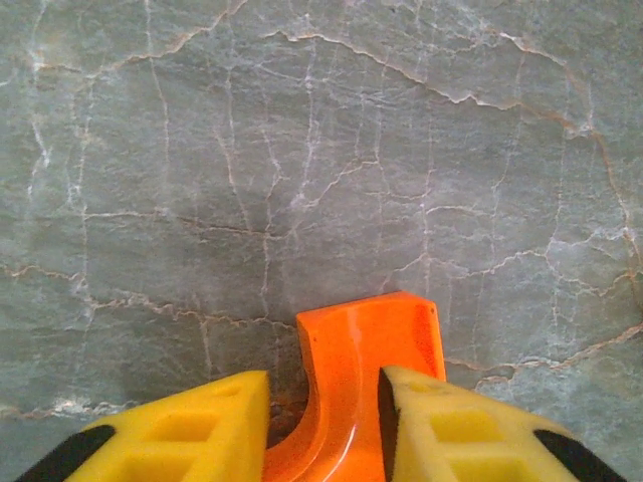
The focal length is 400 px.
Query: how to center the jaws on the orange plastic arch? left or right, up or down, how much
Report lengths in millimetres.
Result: right by 7 mm / up by 9 mm
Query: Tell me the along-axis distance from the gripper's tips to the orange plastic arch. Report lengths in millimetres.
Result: 6 mm
